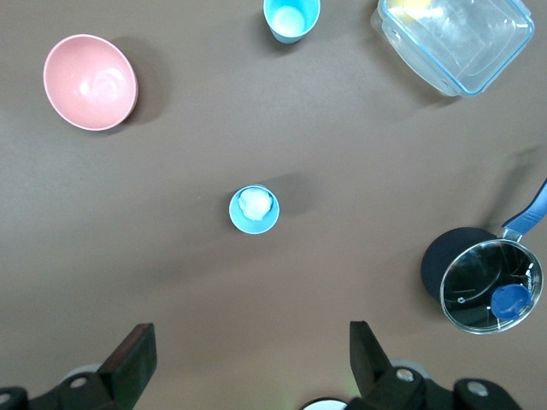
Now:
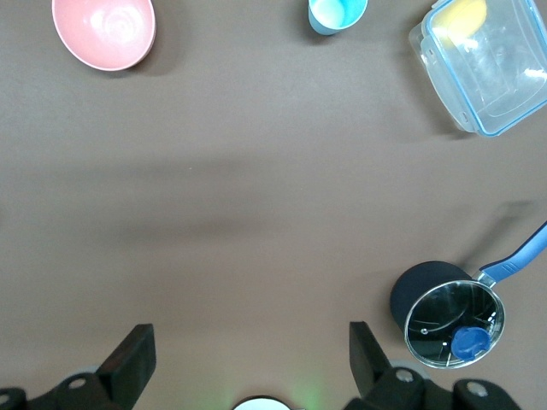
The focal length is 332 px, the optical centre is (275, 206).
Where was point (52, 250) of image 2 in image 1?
[94, 303]
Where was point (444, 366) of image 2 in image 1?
[491, 331]
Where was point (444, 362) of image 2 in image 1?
[492, 326]
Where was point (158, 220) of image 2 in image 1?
[182, 253]
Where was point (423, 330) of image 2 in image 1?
[460, 300]
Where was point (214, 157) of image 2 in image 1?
[218, 182]
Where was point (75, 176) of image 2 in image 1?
[99, 230]
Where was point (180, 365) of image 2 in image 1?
[235, 384]
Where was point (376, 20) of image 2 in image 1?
[335, 16]
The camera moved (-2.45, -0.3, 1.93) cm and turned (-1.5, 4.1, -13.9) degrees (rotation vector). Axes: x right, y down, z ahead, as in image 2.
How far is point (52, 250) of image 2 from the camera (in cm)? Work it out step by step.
In image 1: (94, 303)
Lens distortion: small
Without the rotation = (94, 303) rotated by (1.5, -4.1, 13.9) degrees = (45, 247)
Shift in x = 45 − 52 = -7 px, too small to triangulate
Depth by eye ≈ 58.3 cm
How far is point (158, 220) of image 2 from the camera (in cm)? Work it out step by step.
In image 1: (182, 253)
Lens distortion: small
Without the rotation = (182, 253) rotated by (1.5, -4.1, 13.9) degrees = (149, 218)
Shift in x = 149 − 158 = -9 px, too small to triangulate
Depth by eye ≈ 57.3 cm
